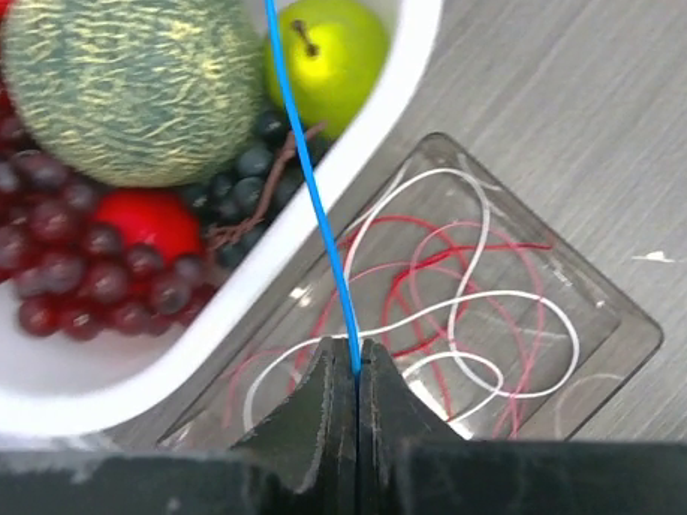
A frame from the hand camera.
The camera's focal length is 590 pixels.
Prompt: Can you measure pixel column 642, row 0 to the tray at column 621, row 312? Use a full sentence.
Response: Pixel column 642, row 0 and the tray at column 621, row 312 are 7.1 inches apart.

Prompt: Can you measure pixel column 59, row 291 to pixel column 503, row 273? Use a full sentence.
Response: Pixel column 59, row 291 and pixel column 503, row 273 are 9.4 inches apart.

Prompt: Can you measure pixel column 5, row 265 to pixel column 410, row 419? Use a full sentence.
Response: Pixel column 5, row 265 and pixel column 410, row 419 are 9.6 inches apart.

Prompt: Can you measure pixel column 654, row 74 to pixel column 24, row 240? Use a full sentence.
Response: Pixel column 654, row 74 and pixel column 24, row 240 are 13.5 inches apart.

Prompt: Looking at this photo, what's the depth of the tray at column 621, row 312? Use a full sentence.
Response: The estimated depth of the tray at column 621, row 312 from the camera is 13.4 inches.

